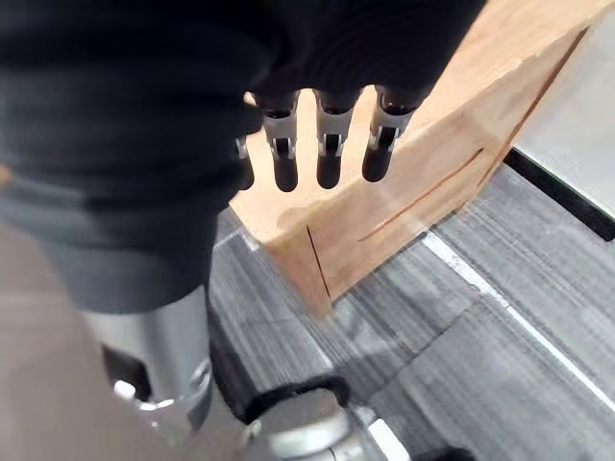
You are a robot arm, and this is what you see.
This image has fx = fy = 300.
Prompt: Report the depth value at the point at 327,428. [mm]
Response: 413 millimetres

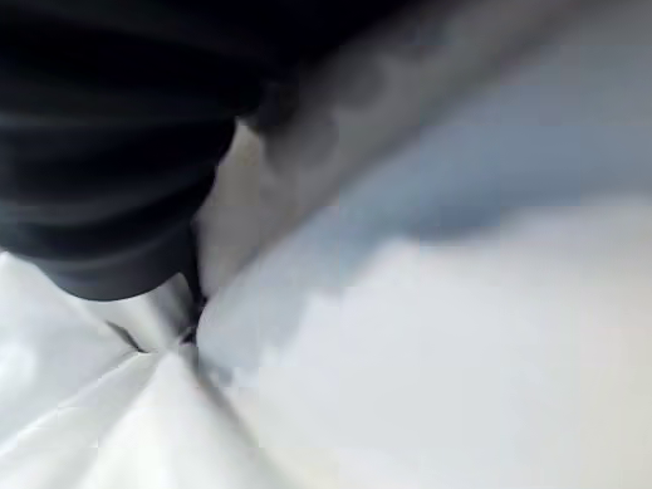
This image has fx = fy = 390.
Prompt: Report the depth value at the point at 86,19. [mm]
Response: 70 millimetres

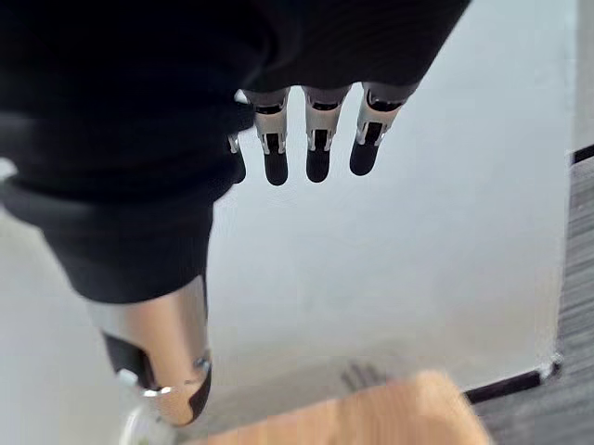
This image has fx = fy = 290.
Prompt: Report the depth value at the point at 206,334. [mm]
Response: 81 millimetres

